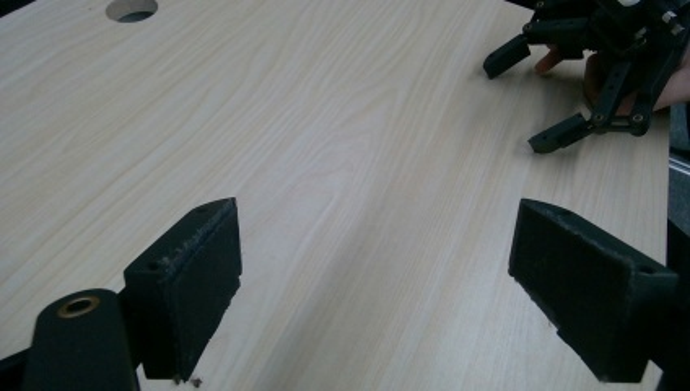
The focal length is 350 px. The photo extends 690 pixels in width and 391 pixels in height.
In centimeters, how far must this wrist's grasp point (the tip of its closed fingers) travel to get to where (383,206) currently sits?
14.4

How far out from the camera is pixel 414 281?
0.751 feet

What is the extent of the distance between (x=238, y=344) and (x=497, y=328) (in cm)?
15.6

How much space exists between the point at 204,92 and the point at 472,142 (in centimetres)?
23.3

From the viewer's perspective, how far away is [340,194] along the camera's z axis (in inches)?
10.18

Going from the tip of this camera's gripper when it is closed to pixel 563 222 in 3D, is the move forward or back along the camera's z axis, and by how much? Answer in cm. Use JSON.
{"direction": "back", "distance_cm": 3.5}

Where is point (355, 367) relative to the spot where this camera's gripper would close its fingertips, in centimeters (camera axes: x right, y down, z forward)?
(-0.4, 9.0, 8.7)

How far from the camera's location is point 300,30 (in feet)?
1.18

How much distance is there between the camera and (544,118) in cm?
31.8

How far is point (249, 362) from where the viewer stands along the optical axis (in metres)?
0.20

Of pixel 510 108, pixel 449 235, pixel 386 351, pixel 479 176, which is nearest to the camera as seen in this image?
pixel 386 351

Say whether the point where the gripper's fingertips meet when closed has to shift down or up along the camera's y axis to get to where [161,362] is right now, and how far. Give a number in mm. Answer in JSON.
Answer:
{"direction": "down", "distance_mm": 24}

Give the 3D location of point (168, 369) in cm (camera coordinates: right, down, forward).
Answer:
(-3.3, 3.3, 6.6)

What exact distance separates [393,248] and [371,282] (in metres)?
0.03

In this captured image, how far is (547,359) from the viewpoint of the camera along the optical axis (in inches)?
8.26

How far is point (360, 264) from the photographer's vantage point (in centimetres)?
23.2

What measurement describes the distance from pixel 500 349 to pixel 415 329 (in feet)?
0.17

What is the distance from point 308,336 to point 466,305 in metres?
0.10

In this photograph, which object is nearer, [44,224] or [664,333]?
[664,333]

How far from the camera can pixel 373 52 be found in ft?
1.15

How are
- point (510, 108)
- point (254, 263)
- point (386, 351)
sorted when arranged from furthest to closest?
1. point (510, 108)
2. point (254, 263)
3. point (386, 351)

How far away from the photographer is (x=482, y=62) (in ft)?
1.16

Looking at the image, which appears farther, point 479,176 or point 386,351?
point 479,176

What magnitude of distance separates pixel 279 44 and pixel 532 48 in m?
0.27

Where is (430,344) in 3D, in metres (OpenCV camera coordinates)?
(0.051, 0.088, 0.209)

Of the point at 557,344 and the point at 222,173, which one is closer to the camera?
the point at 557,344

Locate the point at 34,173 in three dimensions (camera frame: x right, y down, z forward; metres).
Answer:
(-0.222, -0.016, 0.251)
